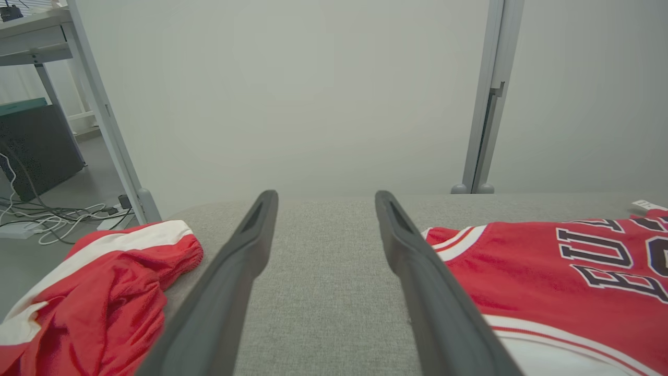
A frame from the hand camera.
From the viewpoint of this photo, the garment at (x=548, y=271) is 206 millimetres away.
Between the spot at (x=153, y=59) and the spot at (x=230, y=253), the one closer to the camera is the spot at (x=230, y=253).
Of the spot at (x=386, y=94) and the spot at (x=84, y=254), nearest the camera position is the spot at (x=84, y=254).
